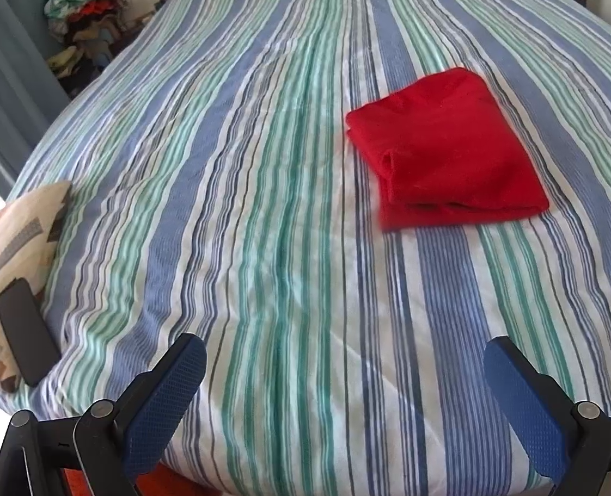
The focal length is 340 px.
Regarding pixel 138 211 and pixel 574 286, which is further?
pixel 138 211

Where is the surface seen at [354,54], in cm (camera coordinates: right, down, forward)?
(8.3, -35.9, 54.3)

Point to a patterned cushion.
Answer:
(5, 263)

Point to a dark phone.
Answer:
(22, 329)

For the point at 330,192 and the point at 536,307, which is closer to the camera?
the point at 536,307

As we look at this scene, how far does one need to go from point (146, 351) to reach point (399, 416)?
0.242 m

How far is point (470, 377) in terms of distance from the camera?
22.2 centimetres

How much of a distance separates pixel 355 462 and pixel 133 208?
0.423m

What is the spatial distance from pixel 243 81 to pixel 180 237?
0.356 m

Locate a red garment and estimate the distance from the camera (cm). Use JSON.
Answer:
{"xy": [449, 152], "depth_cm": 33.1}

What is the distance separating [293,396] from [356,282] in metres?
0.114

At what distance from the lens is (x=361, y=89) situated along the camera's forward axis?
466 millimetres

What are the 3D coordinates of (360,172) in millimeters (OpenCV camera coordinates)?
(61, -85, 368)

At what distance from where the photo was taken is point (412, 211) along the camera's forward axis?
318mm

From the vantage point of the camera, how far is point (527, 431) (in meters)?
0.066

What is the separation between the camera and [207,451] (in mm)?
238

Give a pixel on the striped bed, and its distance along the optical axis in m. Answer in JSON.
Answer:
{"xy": [260, 217], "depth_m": 0.366}

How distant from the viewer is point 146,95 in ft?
2.209

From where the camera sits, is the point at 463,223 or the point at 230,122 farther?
the point at 230,122

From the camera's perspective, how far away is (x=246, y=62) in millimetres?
627

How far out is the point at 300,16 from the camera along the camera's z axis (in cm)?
78.5
